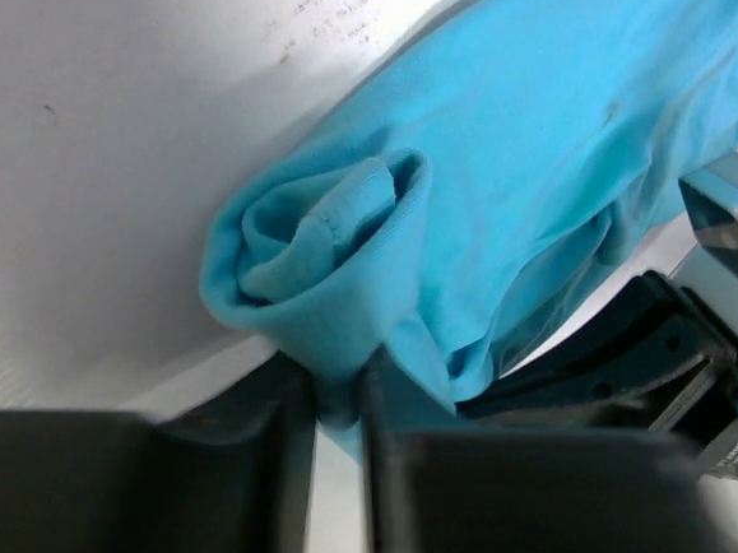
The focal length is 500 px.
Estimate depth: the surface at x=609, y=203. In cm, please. 24.1
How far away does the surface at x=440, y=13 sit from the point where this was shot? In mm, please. 134
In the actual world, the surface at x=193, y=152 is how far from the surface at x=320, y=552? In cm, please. 23.7
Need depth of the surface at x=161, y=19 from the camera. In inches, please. 3.6
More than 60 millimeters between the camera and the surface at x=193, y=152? yes
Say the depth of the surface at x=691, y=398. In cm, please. 20.0
